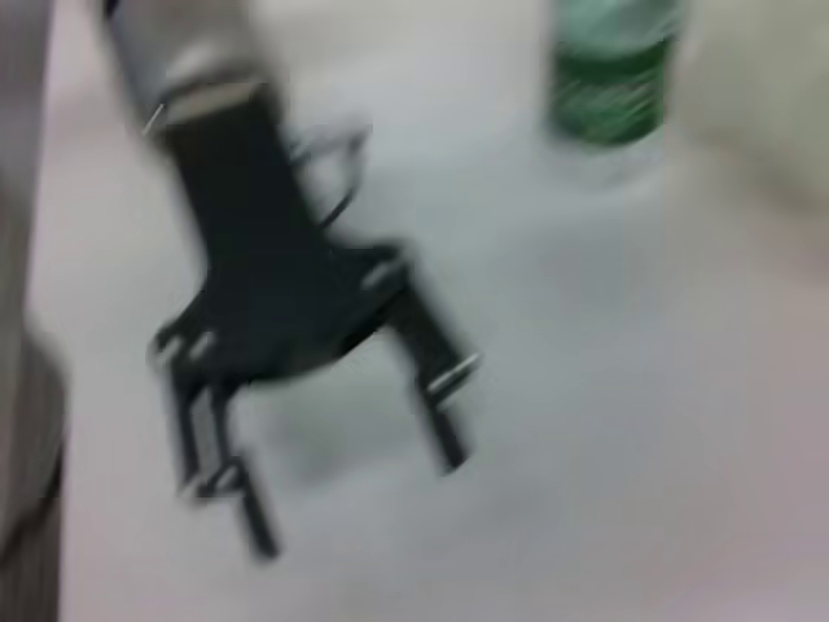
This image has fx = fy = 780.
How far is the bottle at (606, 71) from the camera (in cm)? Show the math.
True size ≈ 5.1 cm
Edge pixels: (552, 68), (665, 75)
Apparent size = √((665 − 552)² + (75 − 68)²) = 113 px
Depth = focal length × true size ÷ apparent size = 780 × 5.1 ÷ 113 = 35.2 cm
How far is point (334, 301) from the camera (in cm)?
25.0
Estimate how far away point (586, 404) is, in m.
0.340
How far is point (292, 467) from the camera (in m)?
0.344
